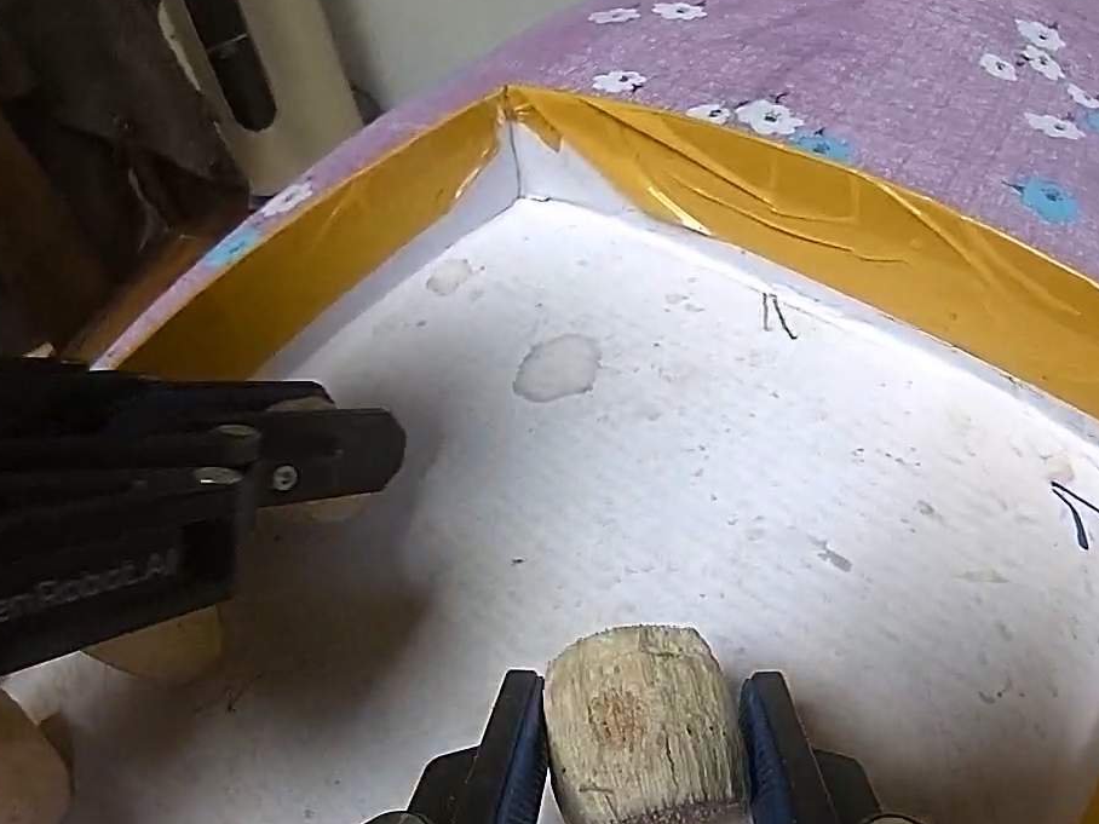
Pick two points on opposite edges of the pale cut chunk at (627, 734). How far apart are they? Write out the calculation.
True size ≈ 2.7 cm
Edge pixels: (547, 742), (739, 725)
Size in pixels = √((739 - 547)² + (742 - 725)²) = 193 px
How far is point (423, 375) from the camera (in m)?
0.189
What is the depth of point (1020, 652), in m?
0.131
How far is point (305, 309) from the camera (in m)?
0.191
